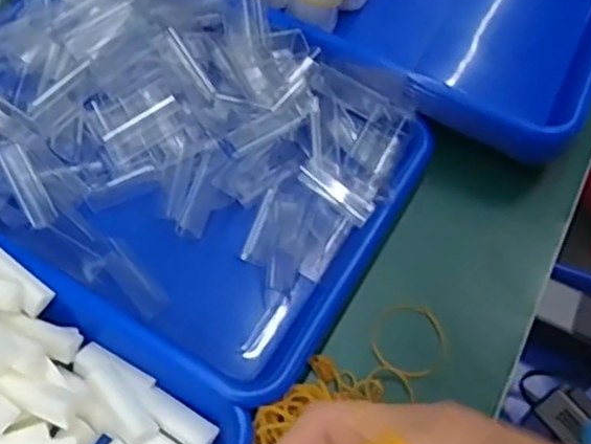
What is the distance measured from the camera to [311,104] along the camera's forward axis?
48.7 cm

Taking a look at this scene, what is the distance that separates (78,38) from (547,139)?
0.334 m

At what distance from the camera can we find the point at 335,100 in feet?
1.605

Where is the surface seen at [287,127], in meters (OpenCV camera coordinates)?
(-0.006, -0.066, 0.481)

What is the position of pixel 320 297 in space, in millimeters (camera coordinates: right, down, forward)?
(15, 48, 446)

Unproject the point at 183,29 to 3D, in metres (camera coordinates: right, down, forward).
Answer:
(-0.080, -0.137, 0.487)

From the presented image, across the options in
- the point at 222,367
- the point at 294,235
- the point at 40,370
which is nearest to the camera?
the point at 40,370

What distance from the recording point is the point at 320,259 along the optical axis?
0.452m

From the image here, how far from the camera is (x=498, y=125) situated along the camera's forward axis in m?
0.486

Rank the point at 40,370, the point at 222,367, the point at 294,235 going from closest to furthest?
the point at 40,370
the point at 222,367
the point at 294,235

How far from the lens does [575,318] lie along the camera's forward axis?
0.715m

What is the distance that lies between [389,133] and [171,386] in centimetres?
23.3

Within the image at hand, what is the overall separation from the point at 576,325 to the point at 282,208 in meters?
0.394

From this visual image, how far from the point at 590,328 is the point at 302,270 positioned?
0.398 m

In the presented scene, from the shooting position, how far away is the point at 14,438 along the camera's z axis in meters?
0.352

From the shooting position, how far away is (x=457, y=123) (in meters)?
0.501

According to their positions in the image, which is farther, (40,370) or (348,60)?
(348,60)

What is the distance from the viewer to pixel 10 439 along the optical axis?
351mm

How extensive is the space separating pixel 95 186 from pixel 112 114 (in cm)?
5.0

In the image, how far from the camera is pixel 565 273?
28.75 inches

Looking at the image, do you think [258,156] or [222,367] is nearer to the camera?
[222,367]

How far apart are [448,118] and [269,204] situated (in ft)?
0.478

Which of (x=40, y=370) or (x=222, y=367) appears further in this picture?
(x=222, y=367)
